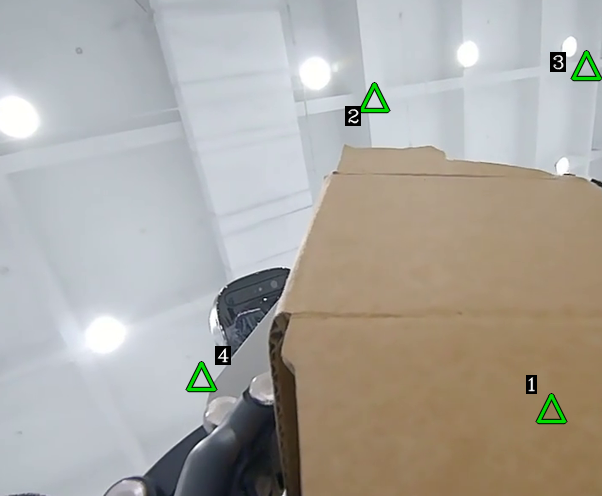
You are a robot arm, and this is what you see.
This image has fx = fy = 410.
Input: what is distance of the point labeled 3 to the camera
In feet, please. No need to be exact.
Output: 18 feet
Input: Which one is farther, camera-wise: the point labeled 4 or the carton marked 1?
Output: the point labeled 4
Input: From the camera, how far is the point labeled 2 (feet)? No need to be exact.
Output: 14 feet
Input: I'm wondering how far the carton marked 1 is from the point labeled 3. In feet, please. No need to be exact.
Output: 24 feet
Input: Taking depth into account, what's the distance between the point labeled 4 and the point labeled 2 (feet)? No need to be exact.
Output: 11 feet
